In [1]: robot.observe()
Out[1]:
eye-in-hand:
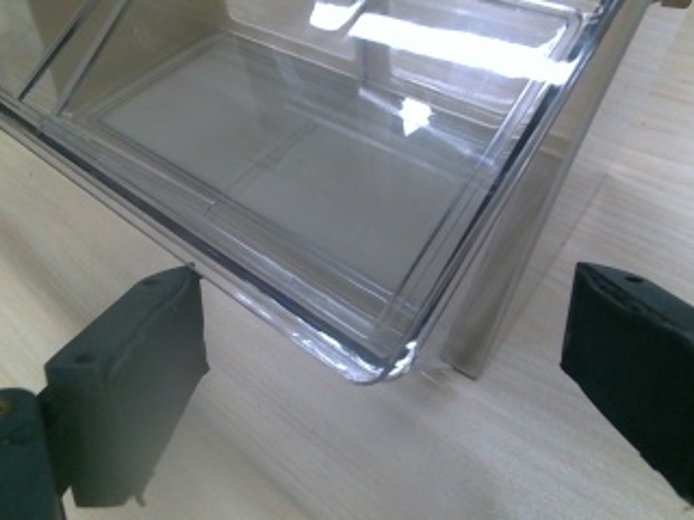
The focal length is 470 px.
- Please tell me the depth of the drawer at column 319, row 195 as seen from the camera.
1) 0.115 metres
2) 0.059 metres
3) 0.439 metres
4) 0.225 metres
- 4
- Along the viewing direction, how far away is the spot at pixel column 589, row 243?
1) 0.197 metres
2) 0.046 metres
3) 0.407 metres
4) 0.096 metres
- 1
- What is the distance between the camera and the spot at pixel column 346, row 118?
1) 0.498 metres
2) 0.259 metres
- 2
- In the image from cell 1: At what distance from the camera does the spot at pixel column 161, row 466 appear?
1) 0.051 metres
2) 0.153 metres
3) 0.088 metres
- 2
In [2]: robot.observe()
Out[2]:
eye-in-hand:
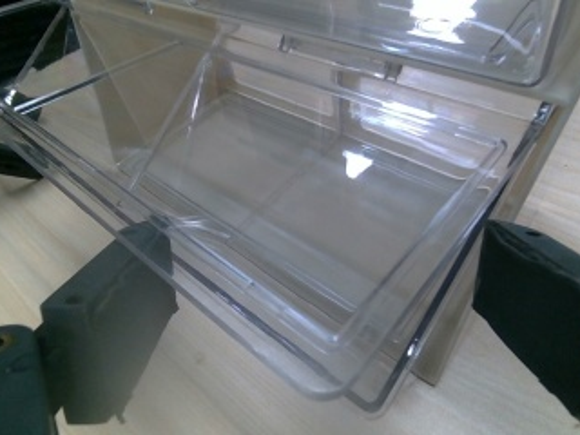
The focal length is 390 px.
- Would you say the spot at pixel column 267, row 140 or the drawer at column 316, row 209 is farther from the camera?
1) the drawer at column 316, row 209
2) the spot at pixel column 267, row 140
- 2
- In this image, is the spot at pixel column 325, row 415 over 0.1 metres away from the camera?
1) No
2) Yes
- 2
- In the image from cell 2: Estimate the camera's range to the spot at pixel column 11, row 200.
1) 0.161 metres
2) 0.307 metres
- 2
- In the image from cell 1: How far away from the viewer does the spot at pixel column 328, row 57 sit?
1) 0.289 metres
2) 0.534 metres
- 1
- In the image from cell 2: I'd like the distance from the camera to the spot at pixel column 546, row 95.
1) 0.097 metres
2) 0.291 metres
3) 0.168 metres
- 1
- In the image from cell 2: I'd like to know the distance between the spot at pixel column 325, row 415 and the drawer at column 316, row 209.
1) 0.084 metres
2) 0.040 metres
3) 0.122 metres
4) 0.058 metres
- 3
